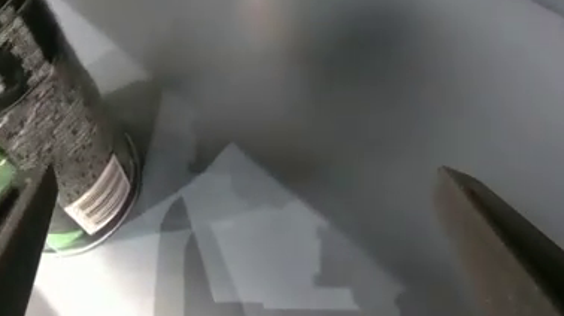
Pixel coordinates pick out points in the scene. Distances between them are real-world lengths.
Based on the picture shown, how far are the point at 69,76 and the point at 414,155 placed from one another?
0.151 metres

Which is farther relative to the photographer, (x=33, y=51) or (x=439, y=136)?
(x=439, y=136)

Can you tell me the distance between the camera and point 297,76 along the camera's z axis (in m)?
0.243

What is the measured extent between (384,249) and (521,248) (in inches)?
4.43

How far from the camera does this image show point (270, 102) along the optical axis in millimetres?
237

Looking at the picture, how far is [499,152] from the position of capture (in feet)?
0.758

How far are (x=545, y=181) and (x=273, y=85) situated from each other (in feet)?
0.413

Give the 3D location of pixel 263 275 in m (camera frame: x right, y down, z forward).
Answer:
(-0.008, 0.049, 0.201)

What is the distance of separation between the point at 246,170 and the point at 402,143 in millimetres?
71

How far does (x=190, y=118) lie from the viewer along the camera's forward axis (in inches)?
9.10

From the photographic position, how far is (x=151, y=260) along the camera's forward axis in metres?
0.200

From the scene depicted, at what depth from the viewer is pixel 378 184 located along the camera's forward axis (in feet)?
0.727

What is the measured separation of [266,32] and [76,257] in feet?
0.472

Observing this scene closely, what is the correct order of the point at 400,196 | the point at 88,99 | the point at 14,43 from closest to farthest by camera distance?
the point at 14,43
the point at 88,99
the point at 400,196

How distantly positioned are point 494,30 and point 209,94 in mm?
141

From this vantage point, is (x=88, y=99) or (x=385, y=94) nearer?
(x=88, y=99)

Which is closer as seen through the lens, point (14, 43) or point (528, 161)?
point (14, 43)

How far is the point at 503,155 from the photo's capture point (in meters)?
0.231

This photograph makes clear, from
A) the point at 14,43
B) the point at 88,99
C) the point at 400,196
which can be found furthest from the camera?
the point at 400,196

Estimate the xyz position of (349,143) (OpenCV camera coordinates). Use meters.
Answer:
(0.030, -0.006, 0.229)

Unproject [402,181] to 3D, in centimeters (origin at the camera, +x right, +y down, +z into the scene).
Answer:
(5.1, 1.1, 22.3)

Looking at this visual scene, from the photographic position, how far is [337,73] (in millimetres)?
245

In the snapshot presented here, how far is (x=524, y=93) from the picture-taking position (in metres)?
0.243
